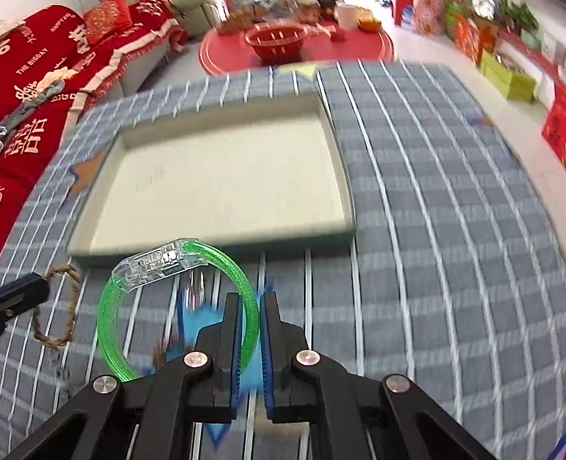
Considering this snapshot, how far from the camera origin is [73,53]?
135.3cm

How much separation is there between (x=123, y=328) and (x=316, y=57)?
0.804 m

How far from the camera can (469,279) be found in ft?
0.719

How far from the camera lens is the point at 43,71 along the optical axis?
1141 millimetres

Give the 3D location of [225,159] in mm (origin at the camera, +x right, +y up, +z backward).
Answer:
(-67, 83, -335)

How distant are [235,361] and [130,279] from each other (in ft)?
0.250

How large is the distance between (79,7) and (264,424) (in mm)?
3214

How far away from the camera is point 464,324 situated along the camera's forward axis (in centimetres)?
19.9

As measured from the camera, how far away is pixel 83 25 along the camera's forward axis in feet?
4.746

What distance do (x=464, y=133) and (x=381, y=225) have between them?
0.665 ft

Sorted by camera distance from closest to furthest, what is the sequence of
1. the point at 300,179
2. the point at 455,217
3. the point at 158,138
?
the point at 455,217 < the point at 300,179 < the point at 158,138

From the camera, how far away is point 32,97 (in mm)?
945

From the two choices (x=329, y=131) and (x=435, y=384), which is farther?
(x=329, y=131)

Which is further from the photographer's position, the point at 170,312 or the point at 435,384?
the point at 170,312

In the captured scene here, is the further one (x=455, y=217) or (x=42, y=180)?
(x=42, y=180)

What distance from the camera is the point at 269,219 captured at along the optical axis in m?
0.278

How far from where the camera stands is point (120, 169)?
361 millimetres

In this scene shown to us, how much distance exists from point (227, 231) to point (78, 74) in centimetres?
146.2

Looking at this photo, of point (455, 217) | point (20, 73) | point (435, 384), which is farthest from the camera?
point (20, 73)

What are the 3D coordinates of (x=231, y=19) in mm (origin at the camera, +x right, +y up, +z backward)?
(-179, 843, -945)

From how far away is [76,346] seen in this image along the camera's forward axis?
22.1 centimetres

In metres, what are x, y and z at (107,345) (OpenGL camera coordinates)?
(-0.078, -0.053, -0.108)

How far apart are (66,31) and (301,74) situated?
2.117 m
